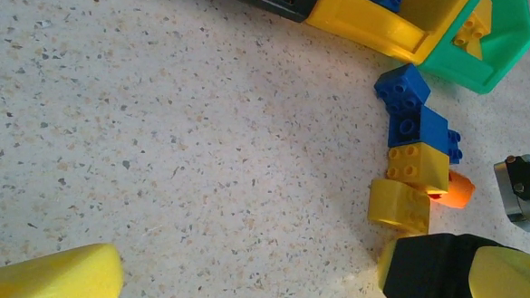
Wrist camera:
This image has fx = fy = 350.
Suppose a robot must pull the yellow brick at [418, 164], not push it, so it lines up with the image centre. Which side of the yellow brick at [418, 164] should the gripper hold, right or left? left
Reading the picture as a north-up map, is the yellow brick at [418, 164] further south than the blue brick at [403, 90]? yes
